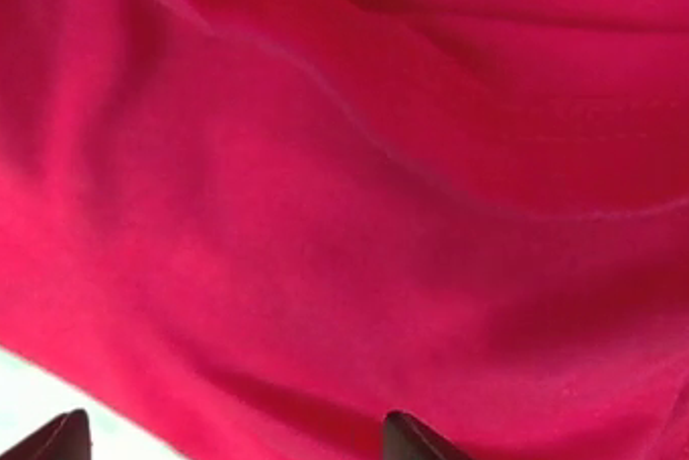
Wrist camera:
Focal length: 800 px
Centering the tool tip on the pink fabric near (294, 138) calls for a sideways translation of 1.2 centimetres to the right.
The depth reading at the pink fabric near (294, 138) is 15.3 centimetres.
